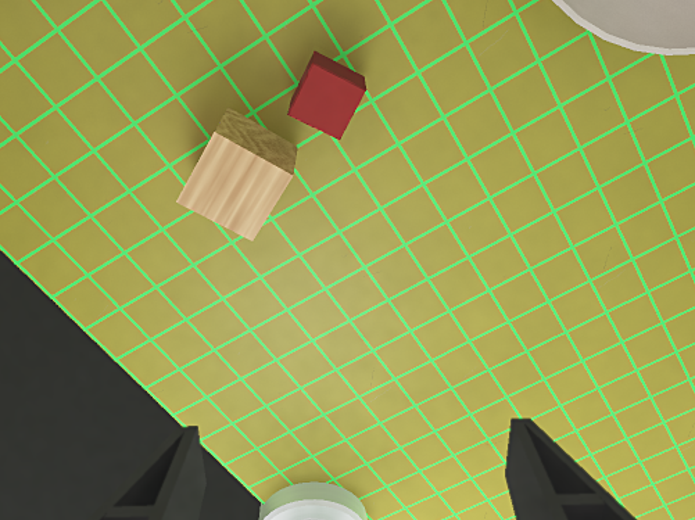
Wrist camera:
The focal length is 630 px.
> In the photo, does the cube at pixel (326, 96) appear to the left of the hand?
yes
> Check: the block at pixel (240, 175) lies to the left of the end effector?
yes
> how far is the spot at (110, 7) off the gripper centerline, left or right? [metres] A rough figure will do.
left by 0.13 metres
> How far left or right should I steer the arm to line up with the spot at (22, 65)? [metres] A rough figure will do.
left by 0.18 metres
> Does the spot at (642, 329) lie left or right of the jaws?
right
